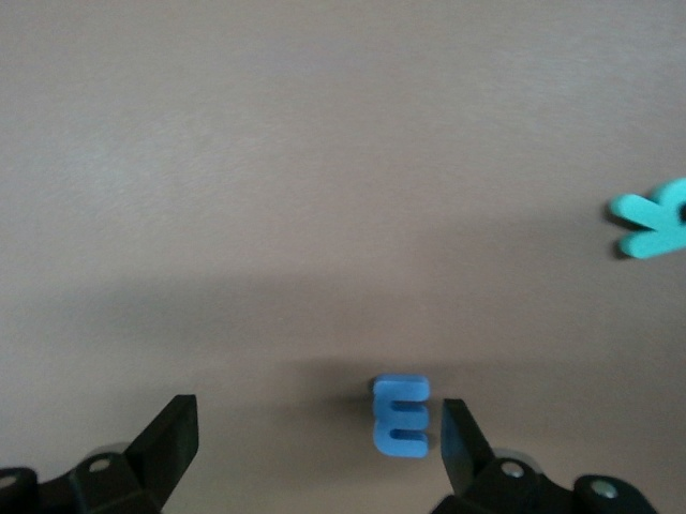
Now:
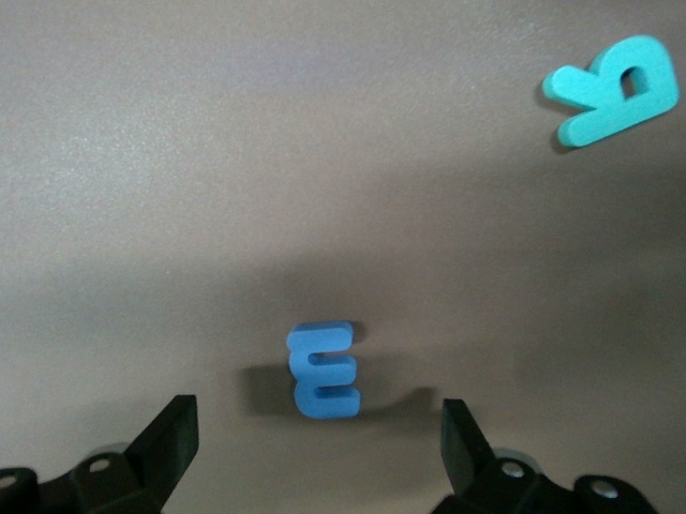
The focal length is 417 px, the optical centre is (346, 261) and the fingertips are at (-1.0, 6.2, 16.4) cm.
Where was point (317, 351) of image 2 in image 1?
[398, 399]
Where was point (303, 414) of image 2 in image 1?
[378, 450]
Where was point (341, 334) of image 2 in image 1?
[420, 388]
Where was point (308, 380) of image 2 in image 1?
[386, 422]
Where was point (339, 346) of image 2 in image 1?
[417, 397]
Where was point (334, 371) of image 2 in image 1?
[410, 417]
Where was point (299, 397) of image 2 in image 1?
[377, 436]
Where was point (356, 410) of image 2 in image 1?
[424, 453]
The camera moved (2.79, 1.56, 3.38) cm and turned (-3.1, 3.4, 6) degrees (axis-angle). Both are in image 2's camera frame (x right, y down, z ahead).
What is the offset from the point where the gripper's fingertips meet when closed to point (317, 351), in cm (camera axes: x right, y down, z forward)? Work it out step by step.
Match in image 1: (398, 399)
Lens distortion: small
Corrected for the turn = (398, 399) rotated by (3.1, -3.4, -6) degrees = (385, 369)
Shift in x = 385 - 317 = 68 px
Pixels from centre = 385 - 346 = 39 px
Depth = (focal length * move right - pixels from centre * move ahead) / shift = (417 * 2.79 - 39 * 3.38) / 68 = (1163.43 - 131.82) / 68 = 1031.61 / 68 = 15.2 cm
Right of the camera = (x - centre x) * depth / focal length = (317 - 346) * 15.2 / 417 = -1.1 cm
Down from the camera = (y - centre y) * depth / focal length = (351 - 261) * 15.2 / 417 = 3.3 cm
Offset = (right, down, depth) - fingertips = (-1.1, 3.3, 15.2) - (-1.0, 6.2, 16.4) = (-0.1, -2.9, -1.2) cm
Would closing now pinch that exact spot? no
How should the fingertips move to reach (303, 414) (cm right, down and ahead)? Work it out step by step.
Match in image 1: (378, 450)
Lens distortion: small
Corrected for the turn = (378, 450) rotated by (3.1, -3.4, -6) degrees = (371, 420)
Shift in x = 371 - 303 = 68 px
Pixels from centre = 371 - 346 = 25 px
Depth = (focal length * move right - pixels from centre * move ahead) / shift = (417 * 2.79 - 25 * 3.38) / 68 = (1163.43 - 84.5) / 68 = 1078.93 / 68 = 15.9 cm
Right of the camera = (x - centre x) * depth / focal length = (303 - 346) * 15.9 / 417 = -1.6 cm
Down from the camera = (y - centre y) * depth / focal length = (414 - 261) * 15.9 / 417 = 5.8 cm
Offset = (right, down, depth) - fingertips = (-1.6, 5.8, 15.9) - (-1.0, 6.2, 16.4) = (-0.6, -0.4, -0.5) cm
Would closing now pinch that exact spot? yes
